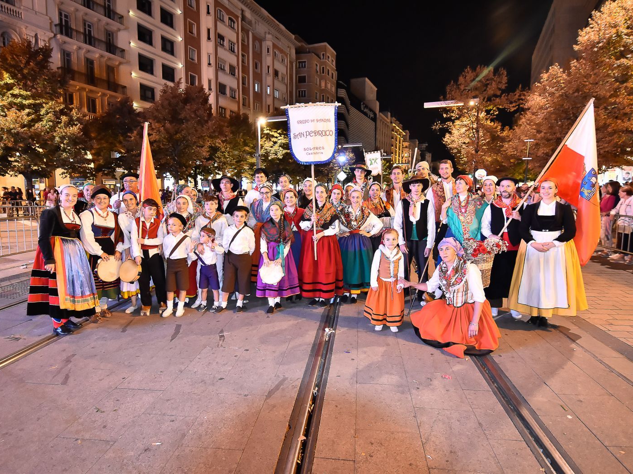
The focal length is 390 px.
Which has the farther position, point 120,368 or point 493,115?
point 493,115

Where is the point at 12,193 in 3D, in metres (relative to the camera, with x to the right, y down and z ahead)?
(-15.83, -2.27, 20.25)

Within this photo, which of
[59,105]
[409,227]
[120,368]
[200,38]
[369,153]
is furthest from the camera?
[200,38]

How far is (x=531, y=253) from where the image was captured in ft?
18.5

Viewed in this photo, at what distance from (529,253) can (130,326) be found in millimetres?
5817

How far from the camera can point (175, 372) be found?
4207 mm

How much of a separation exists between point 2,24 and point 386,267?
28.8m

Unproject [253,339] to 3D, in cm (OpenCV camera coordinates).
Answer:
(-83, 134, 515)

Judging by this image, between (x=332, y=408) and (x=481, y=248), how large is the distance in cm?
300

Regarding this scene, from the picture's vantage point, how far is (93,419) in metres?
3.36

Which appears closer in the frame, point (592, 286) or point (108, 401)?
point (108, 401)

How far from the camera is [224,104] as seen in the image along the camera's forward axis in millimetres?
43882

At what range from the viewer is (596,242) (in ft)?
18.1

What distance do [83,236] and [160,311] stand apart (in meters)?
1.61

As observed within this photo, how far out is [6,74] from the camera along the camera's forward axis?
17.6 metres

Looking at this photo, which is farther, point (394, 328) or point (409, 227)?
point (409, 227)

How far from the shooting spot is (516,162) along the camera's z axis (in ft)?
105

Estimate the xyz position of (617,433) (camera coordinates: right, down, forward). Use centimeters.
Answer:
(243, 159, 323)

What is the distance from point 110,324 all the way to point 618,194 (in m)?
13.6

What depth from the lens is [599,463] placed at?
2.89 m

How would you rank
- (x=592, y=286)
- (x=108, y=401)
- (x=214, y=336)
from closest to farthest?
(x=108, y=401)
(x=214, y=336)
(x=592, y=286)

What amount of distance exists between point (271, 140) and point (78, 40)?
55.6 ft

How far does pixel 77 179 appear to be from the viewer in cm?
2684
